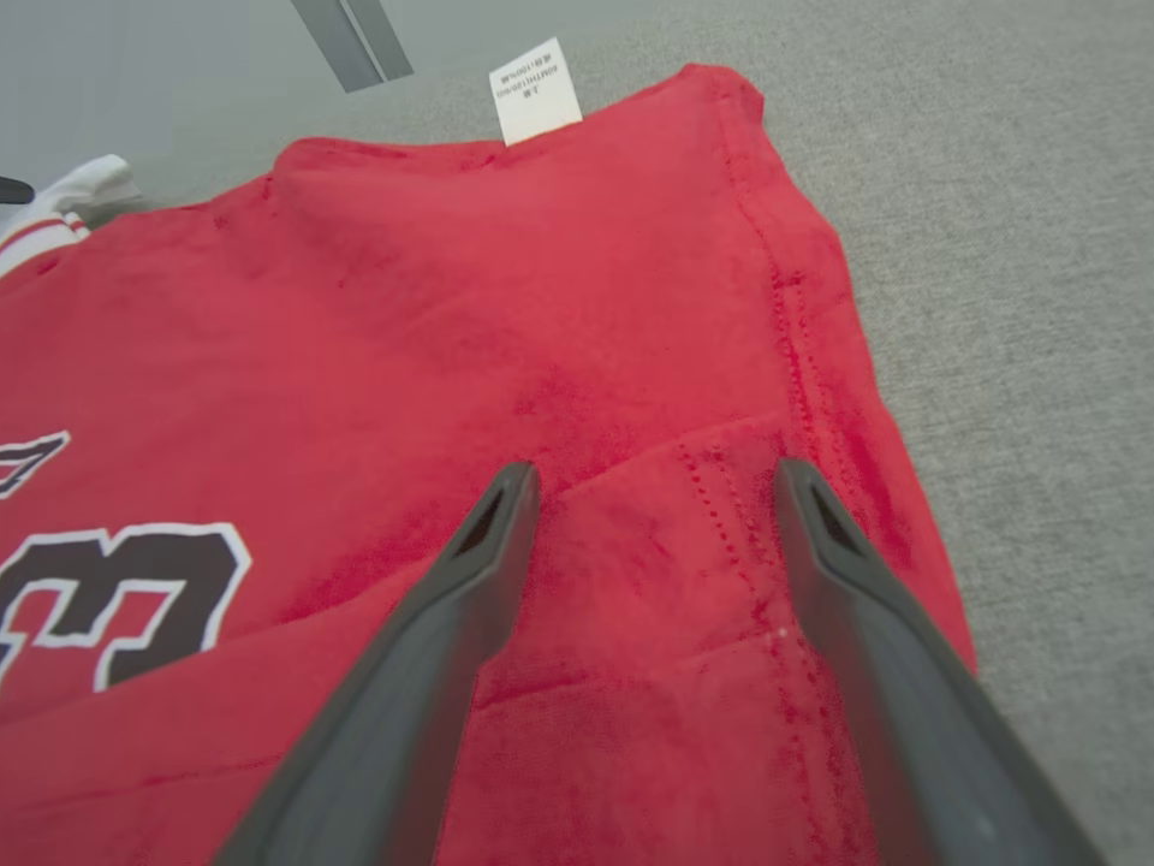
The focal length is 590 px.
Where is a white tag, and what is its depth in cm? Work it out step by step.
Pixel: (536, 92)
Endpoints: (495, 104), (570, 78)
Size in the image = sqrt((570 - 495)**2 + (104 - 78)**2) = 79 px
Real size ~ 2.6 cm
Depth = focal length * real size / size in the image = 590 * 2.6 / 79 = 19.4 cm
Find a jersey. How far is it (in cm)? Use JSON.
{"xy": [464, 301], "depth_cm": 14.5}
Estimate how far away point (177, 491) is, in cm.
14.4
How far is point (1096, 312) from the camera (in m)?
0.124
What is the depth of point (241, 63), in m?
0.584
